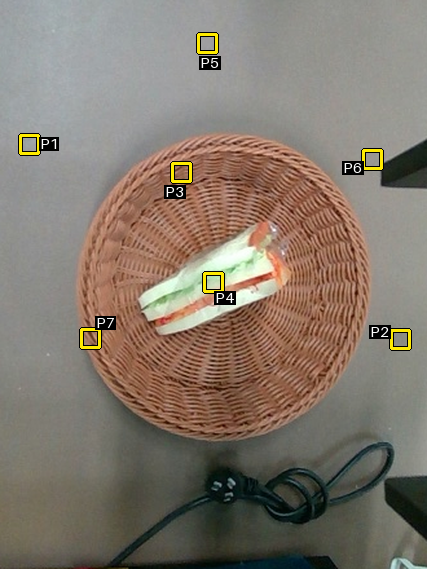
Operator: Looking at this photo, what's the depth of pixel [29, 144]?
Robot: Approximately 0.478 m.
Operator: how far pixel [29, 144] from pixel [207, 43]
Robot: Approximately 0.212 m.
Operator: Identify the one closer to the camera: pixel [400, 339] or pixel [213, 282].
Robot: Pixel [213, 282].
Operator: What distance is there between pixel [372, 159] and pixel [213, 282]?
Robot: Approximately 0.255 m.
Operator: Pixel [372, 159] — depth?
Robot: Approximately 0.570 m.
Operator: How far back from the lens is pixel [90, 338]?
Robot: Approximately 0.465 m.
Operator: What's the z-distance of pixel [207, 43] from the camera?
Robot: Approximately 0.511 m.
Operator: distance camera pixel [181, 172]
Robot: Approximately 0.485 m.
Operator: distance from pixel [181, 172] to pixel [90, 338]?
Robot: Approximately 0.181 m.
